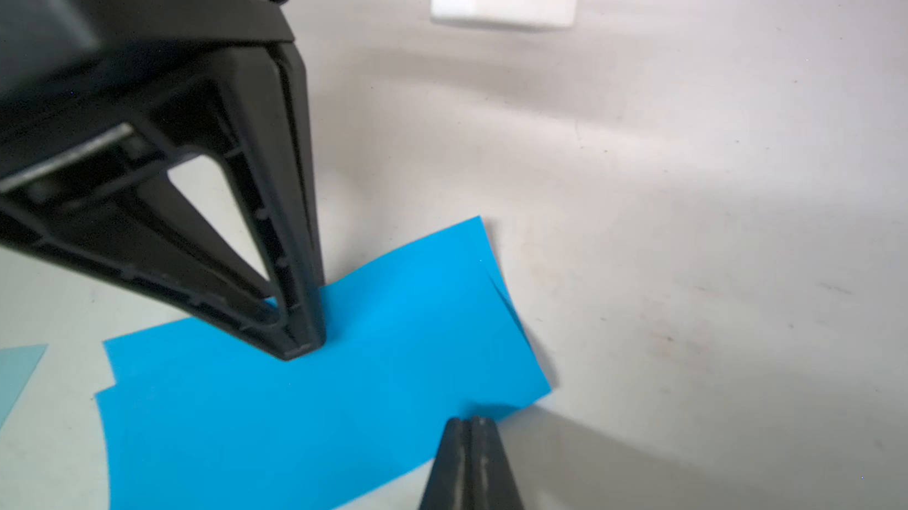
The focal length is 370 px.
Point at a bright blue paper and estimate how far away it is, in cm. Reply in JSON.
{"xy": [248, 440], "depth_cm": 10.6}
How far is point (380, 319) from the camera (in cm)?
11.9
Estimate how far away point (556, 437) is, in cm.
10.0
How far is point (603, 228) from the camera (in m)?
0.131
